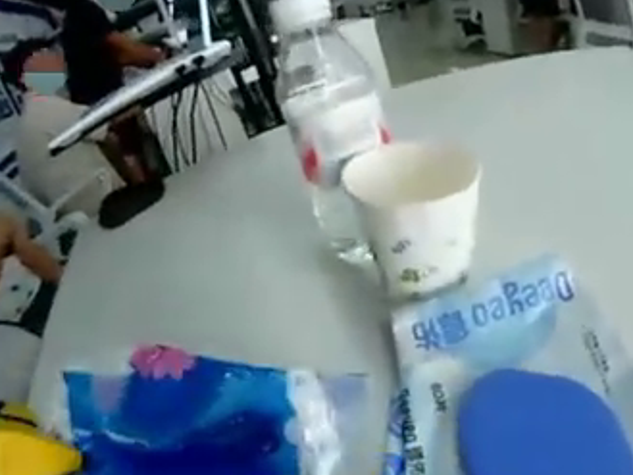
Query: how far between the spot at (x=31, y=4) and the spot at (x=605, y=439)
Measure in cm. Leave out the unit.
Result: 585.9
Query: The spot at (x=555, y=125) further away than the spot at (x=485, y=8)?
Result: no
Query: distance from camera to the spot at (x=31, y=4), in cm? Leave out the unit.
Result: 349.0
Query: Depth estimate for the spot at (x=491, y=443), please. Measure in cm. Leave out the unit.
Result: 13.9
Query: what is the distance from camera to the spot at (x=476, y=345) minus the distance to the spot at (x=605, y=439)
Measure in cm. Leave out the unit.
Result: 6.4
